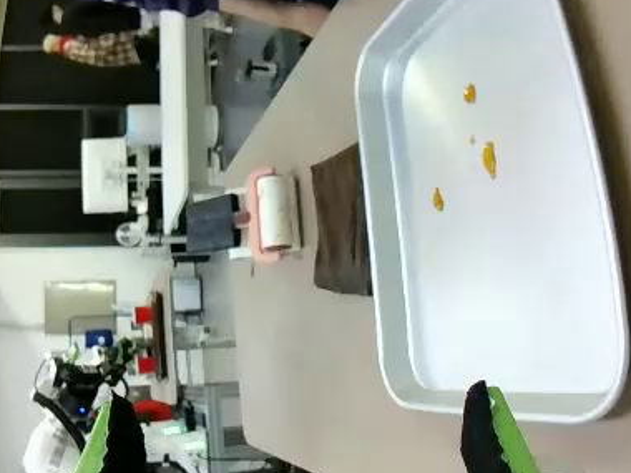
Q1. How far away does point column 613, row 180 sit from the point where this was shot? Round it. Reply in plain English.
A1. It's 33 cm away.

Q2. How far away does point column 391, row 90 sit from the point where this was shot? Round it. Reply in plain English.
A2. It's 60 cm away.

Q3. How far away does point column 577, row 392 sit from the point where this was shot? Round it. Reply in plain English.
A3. It's 36 cm away.

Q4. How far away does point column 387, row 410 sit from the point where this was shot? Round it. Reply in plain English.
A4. It's 62 cm away.

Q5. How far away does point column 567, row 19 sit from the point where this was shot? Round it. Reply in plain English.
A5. It's 36 cm away.

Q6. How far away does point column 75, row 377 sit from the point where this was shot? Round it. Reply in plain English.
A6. It's 113 cm away.

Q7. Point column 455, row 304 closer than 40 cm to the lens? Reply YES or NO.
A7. NO

